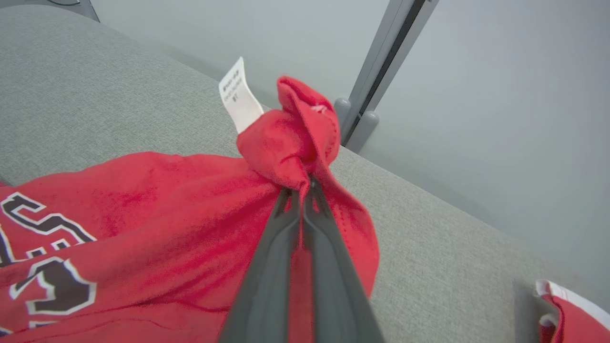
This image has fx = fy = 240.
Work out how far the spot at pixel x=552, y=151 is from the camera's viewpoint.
Roughly 390 millimetres from the viewpoint.
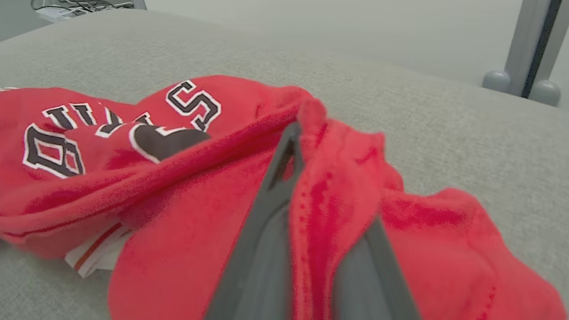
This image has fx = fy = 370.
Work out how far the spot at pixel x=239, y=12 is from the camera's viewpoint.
Roughly 827 millimetres from the viewpoint.
